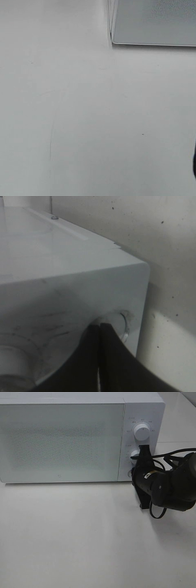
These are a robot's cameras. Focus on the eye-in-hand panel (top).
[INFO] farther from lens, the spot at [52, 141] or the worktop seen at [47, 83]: worktop seen at [47, 83]
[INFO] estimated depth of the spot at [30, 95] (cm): 46.1
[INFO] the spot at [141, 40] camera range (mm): 525
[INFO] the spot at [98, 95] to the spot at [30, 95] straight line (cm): 11.2
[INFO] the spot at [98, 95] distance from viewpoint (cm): 47.0
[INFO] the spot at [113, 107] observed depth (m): 0.456
